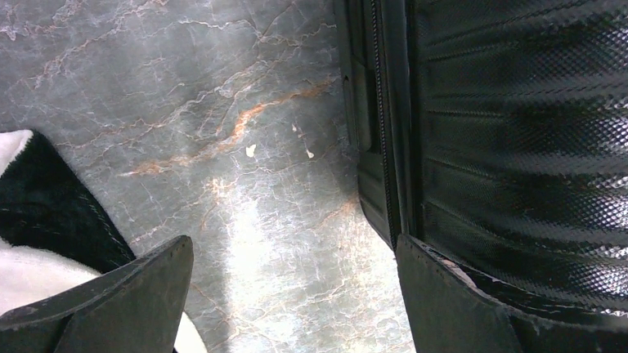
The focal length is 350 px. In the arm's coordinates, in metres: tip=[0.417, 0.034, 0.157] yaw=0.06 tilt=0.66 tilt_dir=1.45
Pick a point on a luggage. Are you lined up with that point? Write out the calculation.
Luggage: at (490, 86)
Spot straight below the gripper: (270, 178)
Error right in the picture ≈ 0.064 m
Error up in the picture ≈ 0.061 m
Picture right, in the arm's axes = (cos(yaw), sin(yaw)) = (cos(0.06), sin(0.06)) = (0.998, 0.060)
Picture up, in the arm's axes = (-sin(yaw), cos(yaw)) = (-0.060, 0.998)
Move = error right · picture right + error up · picture up = 0.064 · (0.998, 0.060) + 0.061 · (-0.060, 0.998) = (0.060, 0.065) m
Goal = tip + move = (0.417, 0.034) + (0.060, 0.065) = (0.477, 0.099) m
Distance to move = √(0.060² + 0.065²) = 0.088 m
Lined up (within 0.02 m)? 0.088 ≥ 0.02, so no
